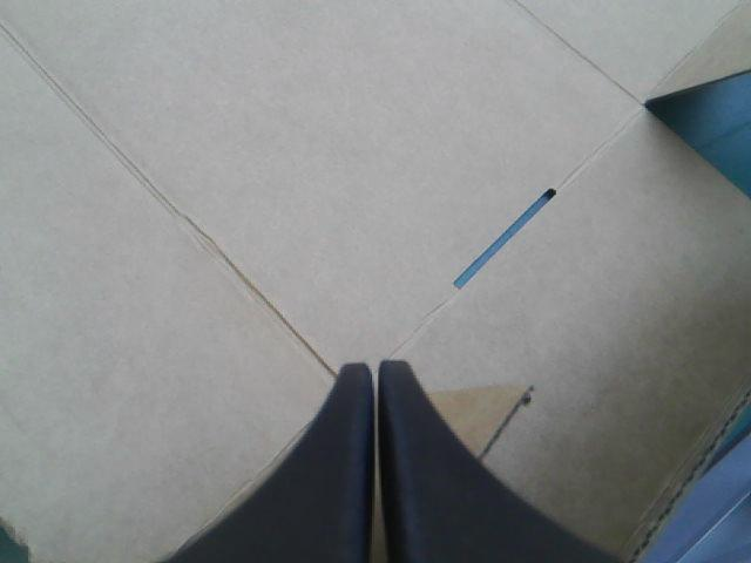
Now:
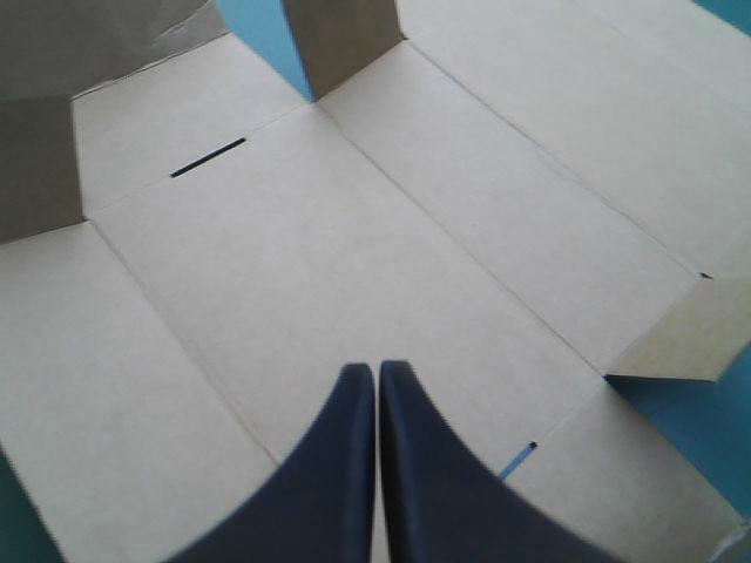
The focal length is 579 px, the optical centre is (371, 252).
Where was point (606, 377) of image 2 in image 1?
[646, 103]
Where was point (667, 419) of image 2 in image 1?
[723, 151]
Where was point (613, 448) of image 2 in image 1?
[654, 190]
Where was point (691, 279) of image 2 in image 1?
out of view
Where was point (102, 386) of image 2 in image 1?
out of view
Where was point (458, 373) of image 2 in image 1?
[449, 109]
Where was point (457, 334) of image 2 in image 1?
[445, 59]
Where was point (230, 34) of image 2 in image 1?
out of view
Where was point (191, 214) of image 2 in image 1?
out of view
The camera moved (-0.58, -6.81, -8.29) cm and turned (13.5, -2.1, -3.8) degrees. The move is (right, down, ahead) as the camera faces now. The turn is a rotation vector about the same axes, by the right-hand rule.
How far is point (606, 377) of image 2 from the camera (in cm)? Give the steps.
Match in image 1: (646, 103)
Lens distortion: small
Corrected for the turn = (646, 103) rotated by (-13.5, 2.1, 3.8) degrees = (669, 260)
Parallax in y = 260 − 377 = -117 px
Pixels from centre = 260 − 252 = 8 px
Depth = (focal length × move down − pixels from centre × move ahead) / parallax = (579 × (-6.81) − 8 × (-8.29)) / (-117) = (-3942.99 − (-66.32)) / (-117) = -3876.67 / (-117) = 33.1 cm
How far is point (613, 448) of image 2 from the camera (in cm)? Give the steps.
Match in image 1: (654, 190)
Lens distortion: small
Corrected for the turn = (654, 190) rotated by (-13.5, 2.1, 3.8) degrees = (682, 347)
Parallax in y = 347 − 448 = -101 px
Pixels from centre = 347 − 252 = 95 px
Depth = (focal length × move down − pixels from centre × move ahead) / parallax = (579 × (-6.81) − 95 × (-8.29)) / (-101) = (-3942.99 − (-787.55)) / (-101) = -3155.44 / (-101) = 31.2 cm
